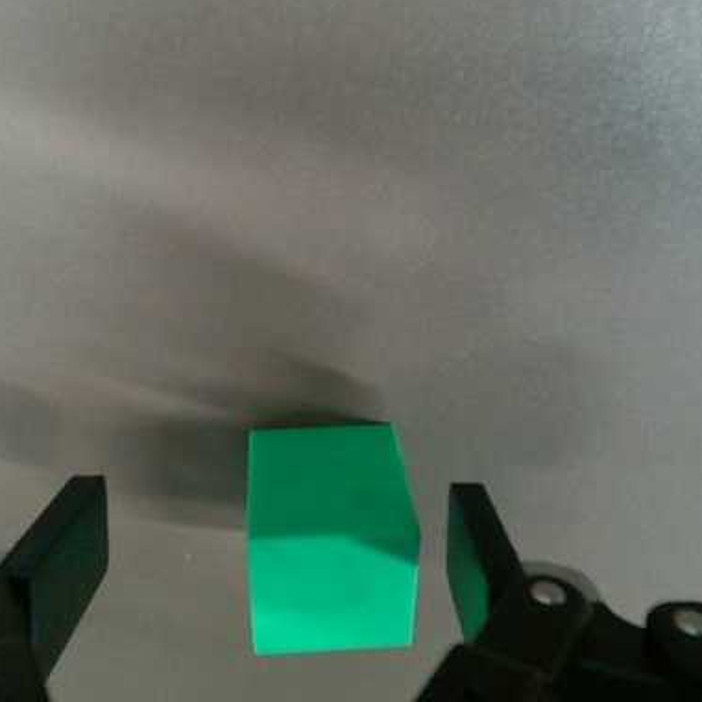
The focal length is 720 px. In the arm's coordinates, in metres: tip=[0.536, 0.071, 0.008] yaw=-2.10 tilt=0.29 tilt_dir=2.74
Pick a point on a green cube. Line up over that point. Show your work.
Green cube: pixel (329, 507)
Going straight down, the gripper lands at: (276, 537)
Gap right in the picture ≈ 0.011 m
Gap up in the picture ≈ 0.023 m
Picture right, in the arm's axes = (cos(yaw), sin(yaw)) = (cos(-2.10), sin(-2.10)) = (-0.505, -0.863)
Picture up, in the arm's axes = (-sin(yaw), cos(yaw)) = (0.863, -0.505)
Move = gap right * picture right + gap up * picture up = 0.011 * (-0.505, -0.863) + 0.023 * (0.863, -0.505) = (0.014, -0.021) m
Goal = tip + move = (0.536, 0.071) + (0.014, -0.021) = (0.550, 0.050) m
Distance to move = sqrt(0.014^2 + (-0.021)^2) = 0.025 m
Lined up to begin with (within 0.02 m)? 0.025 >= 0.02, so no
